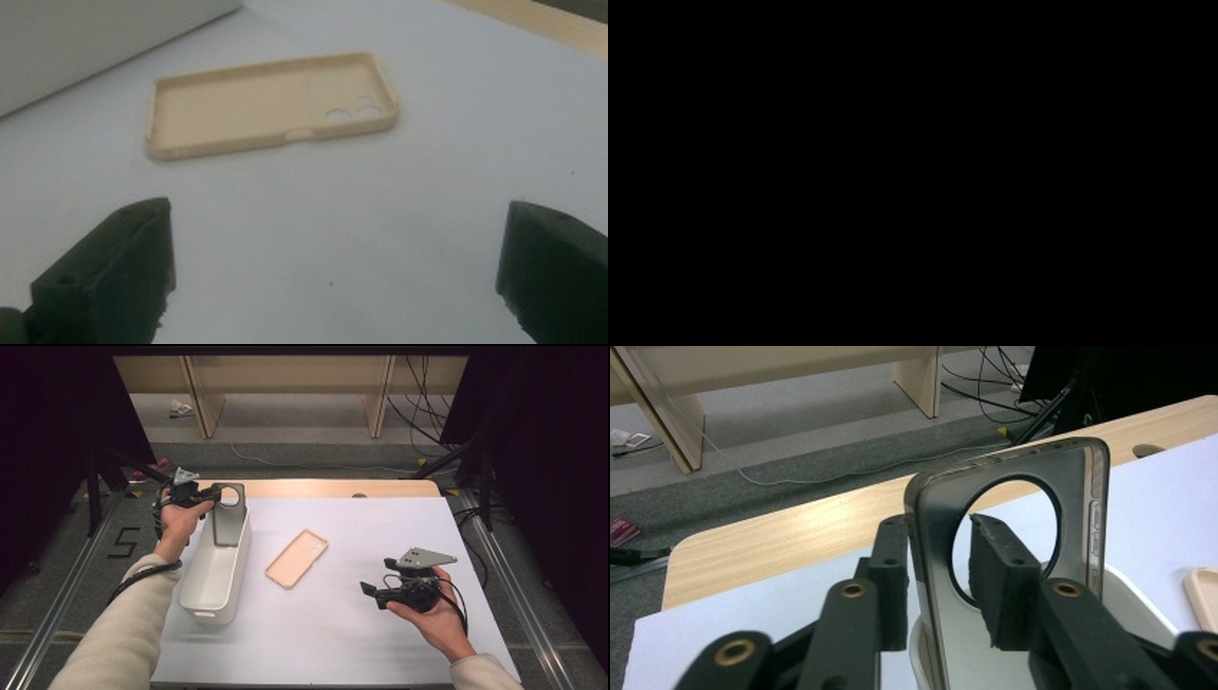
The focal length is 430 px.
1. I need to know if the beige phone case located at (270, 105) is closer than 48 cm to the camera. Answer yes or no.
yes
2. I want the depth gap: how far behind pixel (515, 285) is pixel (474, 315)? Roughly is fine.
about 10 cm
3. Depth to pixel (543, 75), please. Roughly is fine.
about 31 cm
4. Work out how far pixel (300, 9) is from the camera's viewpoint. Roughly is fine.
about 39 cm
